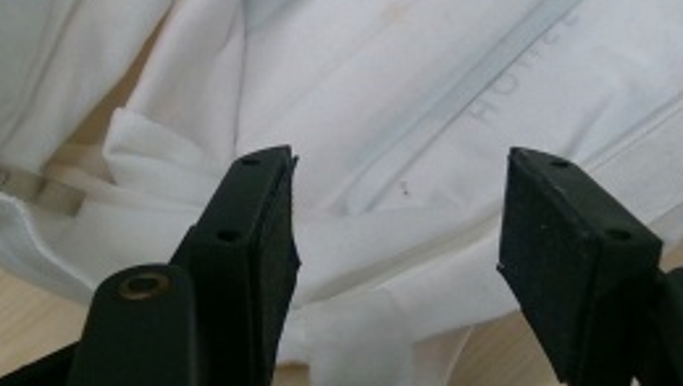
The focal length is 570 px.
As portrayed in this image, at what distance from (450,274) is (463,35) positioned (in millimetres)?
99

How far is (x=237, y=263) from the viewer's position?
0.080 metres

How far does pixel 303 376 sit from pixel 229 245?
0.410 ft

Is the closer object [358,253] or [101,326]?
[101,326]

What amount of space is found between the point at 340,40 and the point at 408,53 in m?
0.027

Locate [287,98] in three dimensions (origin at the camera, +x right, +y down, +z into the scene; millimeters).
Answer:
(-20, -36, 217)

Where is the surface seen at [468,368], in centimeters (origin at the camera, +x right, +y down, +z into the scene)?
(4.1, 5.7, 18.3)

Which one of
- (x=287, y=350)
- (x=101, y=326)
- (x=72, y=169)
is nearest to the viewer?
(x=101, y=326)

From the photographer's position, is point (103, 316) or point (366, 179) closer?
point (103, 316)

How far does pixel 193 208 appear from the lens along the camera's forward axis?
0.177 metres

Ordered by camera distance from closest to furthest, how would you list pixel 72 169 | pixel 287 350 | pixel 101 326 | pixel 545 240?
pixel 101 326, pixel 545 240, pixel 287 350, pixel 72 169

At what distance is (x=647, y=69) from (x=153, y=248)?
16.2 cm

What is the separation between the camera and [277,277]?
96mm

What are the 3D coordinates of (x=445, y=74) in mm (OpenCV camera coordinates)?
(38, -43, 208)

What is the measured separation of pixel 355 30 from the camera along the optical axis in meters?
0.219

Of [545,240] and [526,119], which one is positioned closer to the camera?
[545,240]

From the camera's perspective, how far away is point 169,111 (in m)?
0.188

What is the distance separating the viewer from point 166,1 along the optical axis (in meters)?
0.189

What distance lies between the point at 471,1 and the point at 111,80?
130 millimetres

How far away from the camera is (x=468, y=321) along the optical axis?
139 millimetres

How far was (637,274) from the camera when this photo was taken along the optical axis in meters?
0.077

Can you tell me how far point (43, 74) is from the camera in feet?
0.532

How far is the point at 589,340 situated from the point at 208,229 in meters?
0.057
